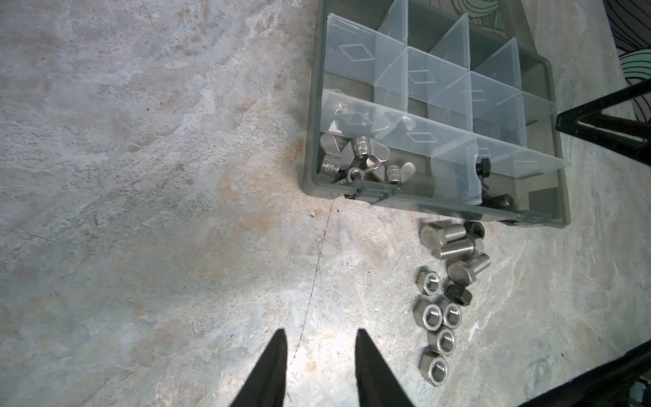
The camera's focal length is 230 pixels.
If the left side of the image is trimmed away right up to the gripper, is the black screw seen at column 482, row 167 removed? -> no
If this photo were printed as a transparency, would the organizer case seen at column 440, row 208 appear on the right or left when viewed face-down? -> left
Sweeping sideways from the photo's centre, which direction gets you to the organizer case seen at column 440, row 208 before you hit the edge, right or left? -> right
